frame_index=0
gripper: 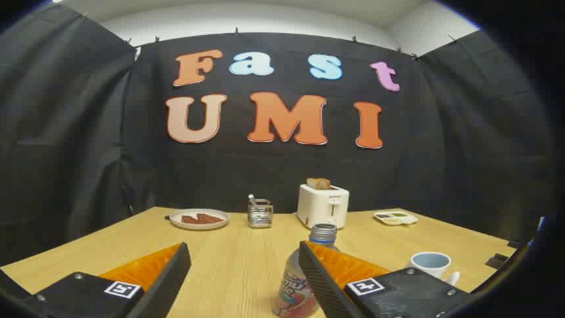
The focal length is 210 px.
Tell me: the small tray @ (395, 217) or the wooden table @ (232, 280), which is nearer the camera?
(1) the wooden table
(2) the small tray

(1) the wooden table

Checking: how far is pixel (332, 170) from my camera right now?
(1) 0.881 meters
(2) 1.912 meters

(1) 0.881 meters

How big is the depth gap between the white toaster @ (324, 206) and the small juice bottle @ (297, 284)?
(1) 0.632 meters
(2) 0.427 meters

(2) 0.427 meters

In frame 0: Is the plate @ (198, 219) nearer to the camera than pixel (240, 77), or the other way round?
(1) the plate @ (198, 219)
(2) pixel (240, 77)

(1) the plate @ (198, 219)

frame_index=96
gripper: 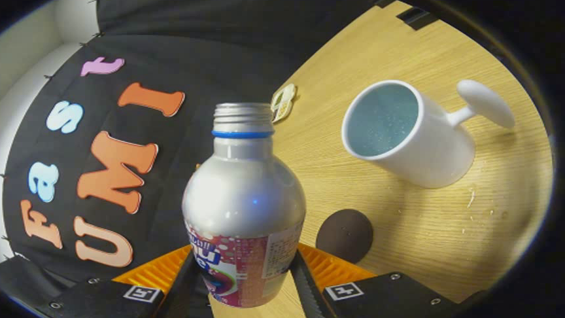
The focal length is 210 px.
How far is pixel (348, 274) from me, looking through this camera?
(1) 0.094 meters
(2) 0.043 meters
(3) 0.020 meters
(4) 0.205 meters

(1) 0.094 meters

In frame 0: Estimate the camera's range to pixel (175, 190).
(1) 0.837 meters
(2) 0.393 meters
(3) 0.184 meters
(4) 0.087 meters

(1) 0.837 meters

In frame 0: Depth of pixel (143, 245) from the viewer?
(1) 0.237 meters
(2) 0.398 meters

(2) 0.398 meters

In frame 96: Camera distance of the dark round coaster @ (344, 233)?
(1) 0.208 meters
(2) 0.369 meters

(1) 0.208 meters

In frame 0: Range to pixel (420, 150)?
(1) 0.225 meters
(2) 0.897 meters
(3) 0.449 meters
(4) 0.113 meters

(2) 0.897 meters

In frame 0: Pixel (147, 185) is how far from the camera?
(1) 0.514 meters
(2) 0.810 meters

(2) 0.810 meters

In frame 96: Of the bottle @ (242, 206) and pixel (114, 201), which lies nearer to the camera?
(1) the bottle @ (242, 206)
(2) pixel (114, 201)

(1) the bottle @ (242, 206)

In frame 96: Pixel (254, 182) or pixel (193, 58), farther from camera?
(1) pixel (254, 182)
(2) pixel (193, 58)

(2) pixel (193, 58)

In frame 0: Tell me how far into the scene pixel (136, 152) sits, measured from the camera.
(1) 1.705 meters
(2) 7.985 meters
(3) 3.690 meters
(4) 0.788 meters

(4) 0.788 meters

